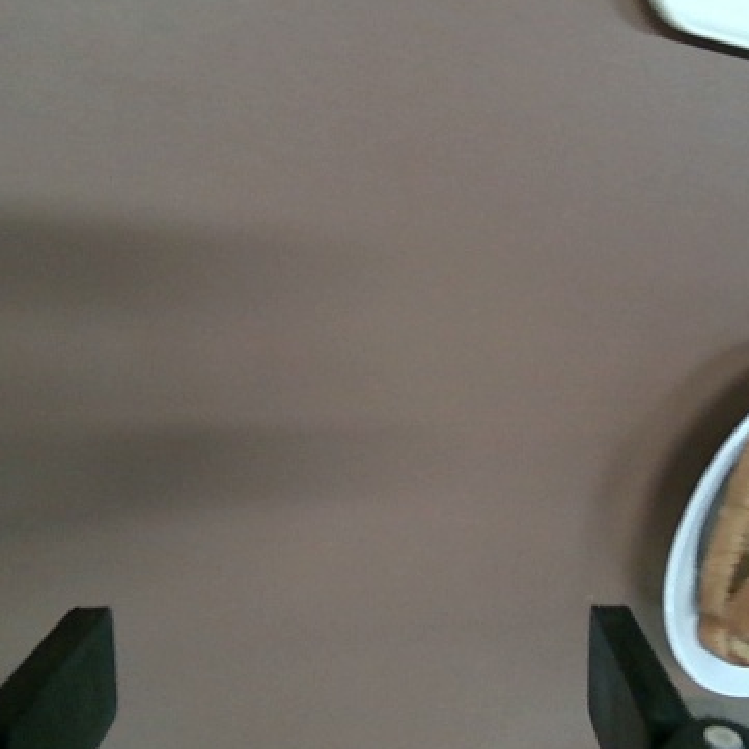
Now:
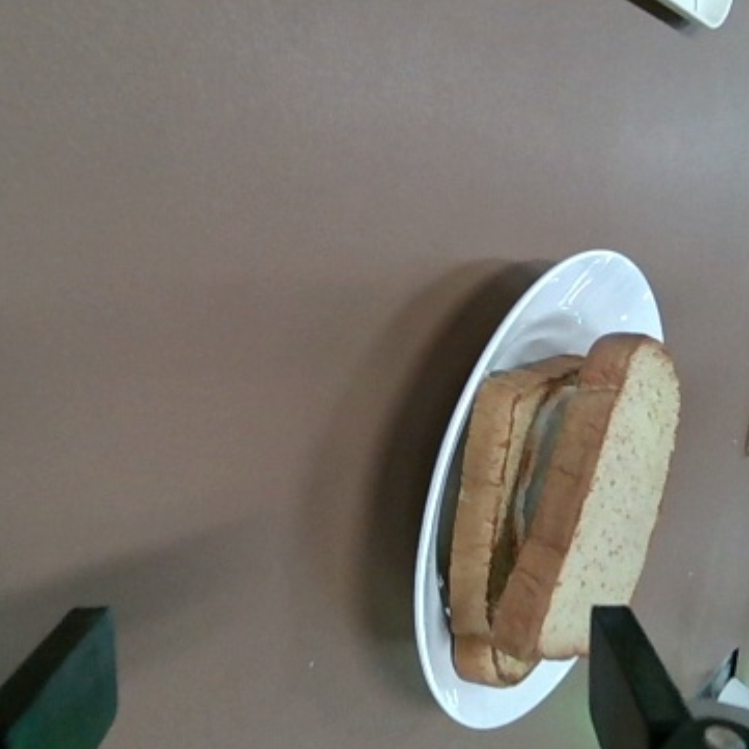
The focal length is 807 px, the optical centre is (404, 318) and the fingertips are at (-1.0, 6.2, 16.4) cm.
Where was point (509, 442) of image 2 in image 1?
out of view
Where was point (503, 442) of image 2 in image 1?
out of view
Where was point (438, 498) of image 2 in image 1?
[700, 508]
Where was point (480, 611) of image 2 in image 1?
[721, 599]
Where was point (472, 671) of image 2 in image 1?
[708, 642]
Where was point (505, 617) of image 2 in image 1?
[737, 608]
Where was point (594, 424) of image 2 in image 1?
out of view
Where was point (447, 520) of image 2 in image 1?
[707, 526]
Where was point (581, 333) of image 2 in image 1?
out of view
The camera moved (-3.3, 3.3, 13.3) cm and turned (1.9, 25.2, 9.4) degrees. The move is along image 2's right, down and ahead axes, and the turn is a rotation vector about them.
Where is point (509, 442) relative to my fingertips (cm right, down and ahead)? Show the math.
Same point in image 1: out of view, so can't triangulate
Estimated depth ≈ 30.4 cm
Right of the camera = (x - centre x) × depth / focal length = (509 - 404) × 30.4 / 807 = 4.0 cm
Down from the camera = (y - centre y) × depth / focal length = (442 - 318) × 30.4 / 807 = 4.7 cm
Offset = (right, down, depth) - fingertips = (4.0, 4.7, 30.4) - (-1.0, 6.2, 16.4) = (5.0, -1.5, 14.0) cm
Is that point where the fingertips would close? no
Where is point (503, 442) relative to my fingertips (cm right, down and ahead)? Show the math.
Same point in image 1: out of view, so can't triangulate
Estimated depth ≈ 30.2 cm
Right of the camera = (x - centre x) × depth / focal length = (503 - 404) × 30.2 / 807 = 3.7 cm
Down from the camera = (y - centre y) × depth / focal length = (442 - 318) × 30.2 / 807 = 4.6 cm
Offset = (right, down, depth) - fingertips = (3.7, 4.6, 30.2) - (-1.0, 6.2, 16.4) = (4.7, -1.6, 13.8) cm
Is that point where the fingertips would close? no
